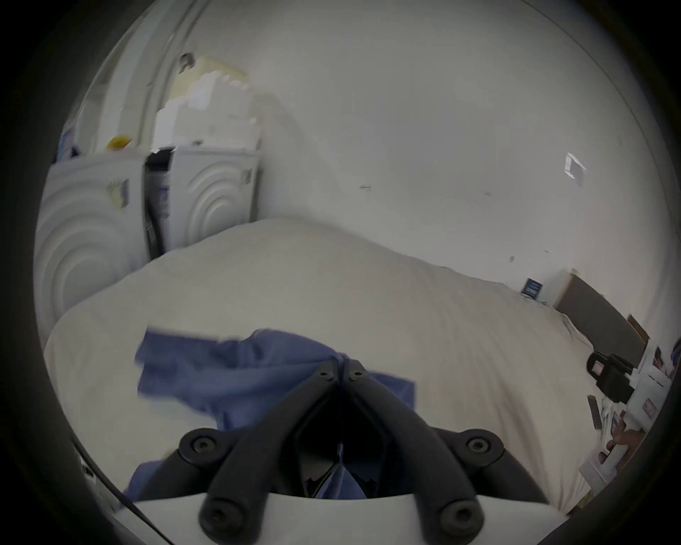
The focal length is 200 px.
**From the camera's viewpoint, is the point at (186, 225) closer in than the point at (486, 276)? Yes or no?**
Yes

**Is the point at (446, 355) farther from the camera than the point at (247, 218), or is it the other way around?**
point at (247, 218)

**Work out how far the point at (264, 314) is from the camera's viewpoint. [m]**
0.396

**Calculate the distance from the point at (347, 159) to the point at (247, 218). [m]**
0.637

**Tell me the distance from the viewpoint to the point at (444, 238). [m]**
1.002

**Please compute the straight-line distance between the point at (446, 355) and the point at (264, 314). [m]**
0.419

